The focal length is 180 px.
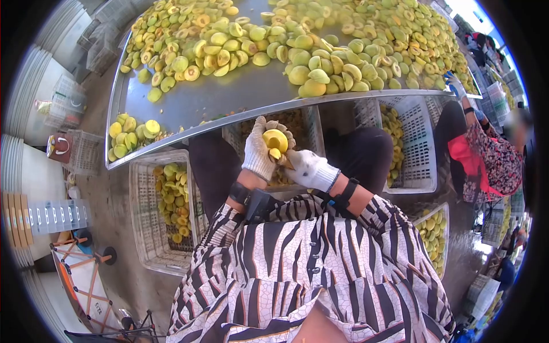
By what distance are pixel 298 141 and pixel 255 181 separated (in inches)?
19.51

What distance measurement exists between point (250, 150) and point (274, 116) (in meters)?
0.511

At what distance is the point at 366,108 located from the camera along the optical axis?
2.366 ft

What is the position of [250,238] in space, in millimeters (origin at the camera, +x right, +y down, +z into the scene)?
(-31, 116, 296)

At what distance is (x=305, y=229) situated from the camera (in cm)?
33.0

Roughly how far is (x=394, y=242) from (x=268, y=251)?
0.241 meters

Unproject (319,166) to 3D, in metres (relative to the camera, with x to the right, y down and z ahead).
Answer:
(0.110, -0.013, 0.372)

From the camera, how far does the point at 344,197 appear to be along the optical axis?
0.347 metres

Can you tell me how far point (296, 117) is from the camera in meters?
0.813

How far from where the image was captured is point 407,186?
772 millimetres

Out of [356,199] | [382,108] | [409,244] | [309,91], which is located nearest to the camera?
[409,244]

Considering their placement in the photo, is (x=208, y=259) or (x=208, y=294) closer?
(x=208, y=294)

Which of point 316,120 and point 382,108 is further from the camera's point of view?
point 382,108

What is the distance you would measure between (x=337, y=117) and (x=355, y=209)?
2.209 ft

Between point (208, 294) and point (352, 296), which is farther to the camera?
point (208, 294)

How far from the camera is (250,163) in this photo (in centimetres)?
36.0

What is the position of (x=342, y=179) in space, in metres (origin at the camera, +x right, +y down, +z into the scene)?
(0.160, 0.014, 0.356)

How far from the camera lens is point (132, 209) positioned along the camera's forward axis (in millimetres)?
618

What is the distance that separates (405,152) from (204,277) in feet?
3.653

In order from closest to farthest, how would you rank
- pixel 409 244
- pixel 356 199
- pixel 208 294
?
pixel 208 294, pixel 409 244, pixel 356 199

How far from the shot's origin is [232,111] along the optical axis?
49.1cm

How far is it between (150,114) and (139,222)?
50.3 cm

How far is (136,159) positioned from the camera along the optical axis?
64.8 centimetres
